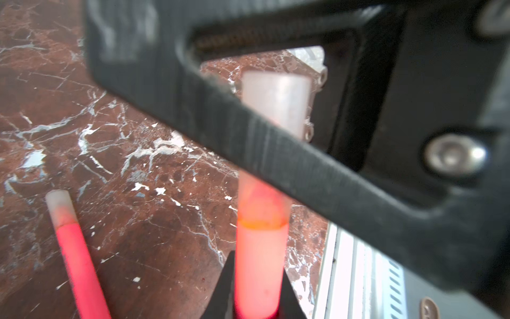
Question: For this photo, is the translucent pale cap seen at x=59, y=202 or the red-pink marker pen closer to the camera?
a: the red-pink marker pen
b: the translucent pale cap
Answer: a

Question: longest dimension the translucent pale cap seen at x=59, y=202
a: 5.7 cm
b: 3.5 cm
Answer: b

